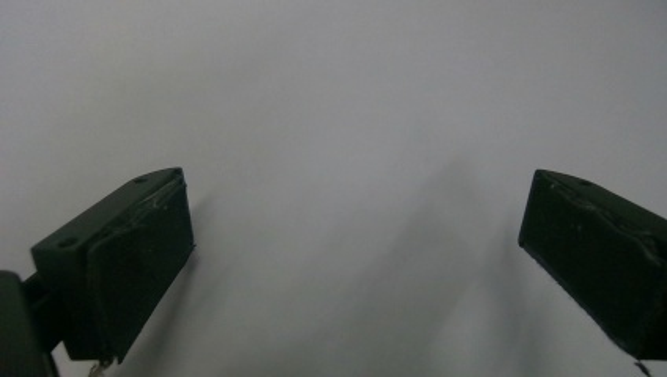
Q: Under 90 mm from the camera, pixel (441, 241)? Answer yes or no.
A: no
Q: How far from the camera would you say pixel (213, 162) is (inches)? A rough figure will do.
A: about 4 in
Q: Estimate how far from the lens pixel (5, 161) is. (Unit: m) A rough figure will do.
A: about 0.10 m
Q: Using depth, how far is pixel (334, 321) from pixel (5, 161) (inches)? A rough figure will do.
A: about 4 in
